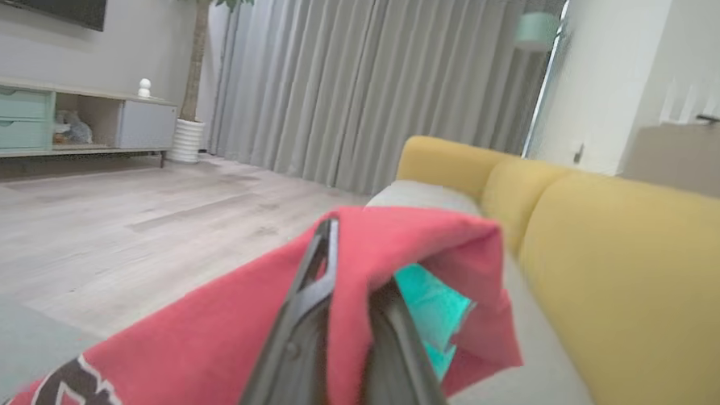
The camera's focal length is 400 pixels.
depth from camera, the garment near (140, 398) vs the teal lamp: closer
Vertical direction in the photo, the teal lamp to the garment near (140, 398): down.
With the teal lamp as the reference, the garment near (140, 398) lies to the left in the picture.
